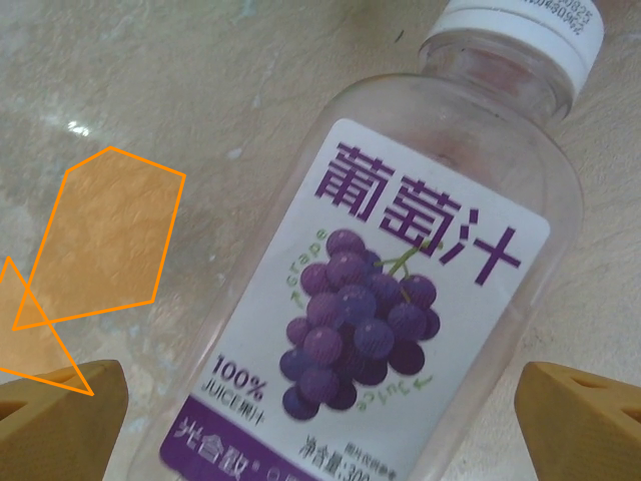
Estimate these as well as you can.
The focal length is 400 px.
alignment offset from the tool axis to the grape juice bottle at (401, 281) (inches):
right: 1 and up: 1
